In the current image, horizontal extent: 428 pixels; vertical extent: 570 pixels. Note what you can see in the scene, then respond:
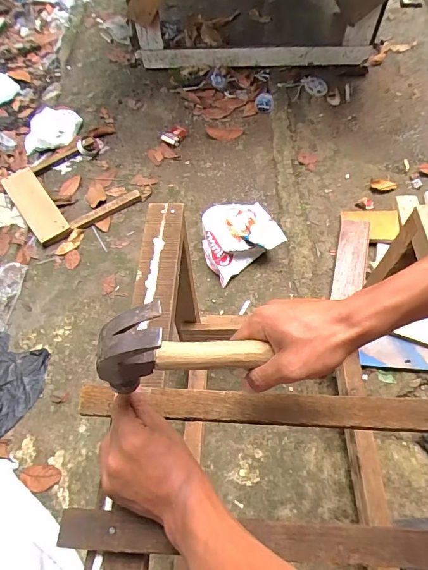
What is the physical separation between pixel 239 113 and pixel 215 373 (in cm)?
104.8

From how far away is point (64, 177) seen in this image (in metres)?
1.307

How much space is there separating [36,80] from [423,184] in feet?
5.195

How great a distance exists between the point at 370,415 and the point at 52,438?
78.5cm

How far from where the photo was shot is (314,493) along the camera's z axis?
83.1cm

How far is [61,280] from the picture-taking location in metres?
1.127

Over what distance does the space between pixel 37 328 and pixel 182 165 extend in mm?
737

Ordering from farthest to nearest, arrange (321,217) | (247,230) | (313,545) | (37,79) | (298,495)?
(37,79), (321,217), (247,230), (298,495), (313,545)

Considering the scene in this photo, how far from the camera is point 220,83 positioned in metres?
1.515

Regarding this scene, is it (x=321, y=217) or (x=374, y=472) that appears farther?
(x=321, y=217)

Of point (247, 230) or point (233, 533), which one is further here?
point (247, 230)

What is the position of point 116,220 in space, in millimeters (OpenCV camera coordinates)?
(-319, -211, 1225)

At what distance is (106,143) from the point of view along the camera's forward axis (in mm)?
1397

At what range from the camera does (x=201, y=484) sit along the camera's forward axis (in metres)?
0.324

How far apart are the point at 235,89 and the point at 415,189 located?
2.644 feet

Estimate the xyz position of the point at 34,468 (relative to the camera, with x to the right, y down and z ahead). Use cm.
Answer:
(-41.9, 43.0, 87.3)

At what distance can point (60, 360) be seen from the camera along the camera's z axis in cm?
100.9

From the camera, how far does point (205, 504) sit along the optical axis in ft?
0.967

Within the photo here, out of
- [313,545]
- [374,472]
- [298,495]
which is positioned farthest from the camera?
[298,495]

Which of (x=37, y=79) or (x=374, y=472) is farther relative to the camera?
(x=37, y=79)

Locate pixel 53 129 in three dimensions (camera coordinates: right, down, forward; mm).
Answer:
(-596, -577, 1387)

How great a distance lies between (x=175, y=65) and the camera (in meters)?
1.487

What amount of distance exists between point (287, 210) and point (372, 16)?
96.8 centimetres
